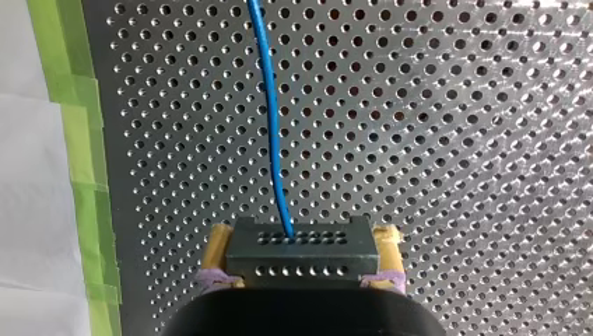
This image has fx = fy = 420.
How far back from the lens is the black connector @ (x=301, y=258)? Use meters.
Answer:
0.112 m
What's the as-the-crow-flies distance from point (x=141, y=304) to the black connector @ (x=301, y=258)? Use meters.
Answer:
0.434 m
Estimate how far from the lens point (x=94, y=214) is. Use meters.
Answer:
0.444 m
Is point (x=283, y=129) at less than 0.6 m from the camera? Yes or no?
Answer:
yes
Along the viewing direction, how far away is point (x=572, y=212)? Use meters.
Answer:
0.382 m
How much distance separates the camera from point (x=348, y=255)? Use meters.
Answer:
0.111 m
